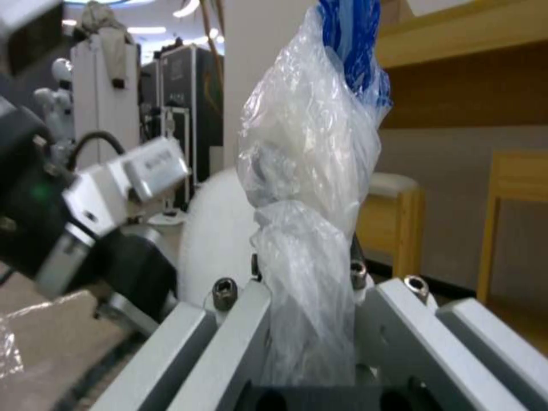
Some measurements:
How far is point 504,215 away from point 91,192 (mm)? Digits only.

1379

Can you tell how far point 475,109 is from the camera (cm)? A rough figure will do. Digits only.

107

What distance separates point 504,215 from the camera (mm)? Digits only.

1089

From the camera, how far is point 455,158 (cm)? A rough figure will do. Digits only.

119

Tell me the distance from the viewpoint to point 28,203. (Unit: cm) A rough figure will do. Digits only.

14

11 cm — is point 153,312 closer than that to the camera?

no

